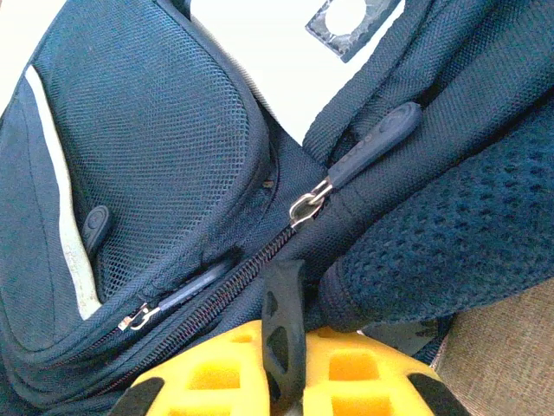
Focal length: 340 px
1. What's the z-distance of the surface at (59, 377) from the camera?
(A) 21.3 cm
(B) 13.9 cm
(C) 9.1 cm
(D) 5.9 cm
B
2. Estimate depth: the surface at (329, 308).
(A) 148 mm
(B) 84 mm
B
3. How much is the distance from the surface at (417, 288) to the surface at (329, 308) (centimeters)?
2.2 cm
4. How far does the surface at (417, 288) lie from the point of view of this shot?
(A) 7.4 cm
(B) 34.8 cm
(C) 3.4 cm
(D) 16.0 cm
A
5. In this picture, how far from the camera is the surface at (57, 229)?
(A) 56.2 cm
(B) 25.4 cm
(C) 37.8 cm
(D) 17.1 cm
D
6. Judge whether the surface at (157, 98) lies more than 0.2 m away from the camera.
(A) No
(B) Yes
A
